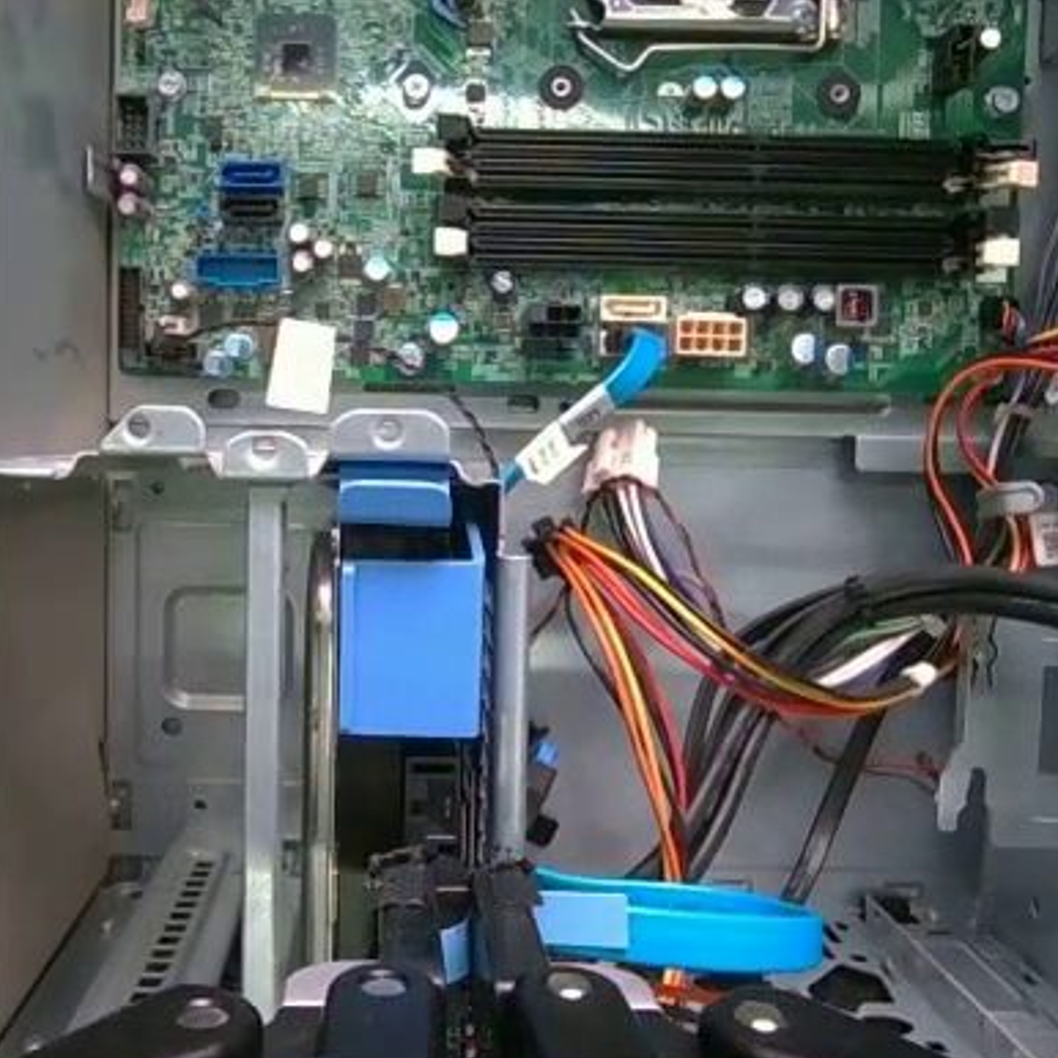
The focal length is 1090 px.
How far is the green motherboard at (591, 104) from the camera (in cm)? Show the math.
True span ≈ 24.5 cm
Edges: (120, 98), (1024, 110)
Span in pixels = √((1024 - 120)² + (110 - 98)²) = 904 px
Distance from the camera = focal length · true span / span in pixels = 1090 · 24.5 / 904 = 29.5 cm
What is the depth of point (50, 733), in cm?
25.8
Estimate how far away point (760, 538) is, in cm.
31.3
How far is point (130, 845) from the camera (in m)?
0.319
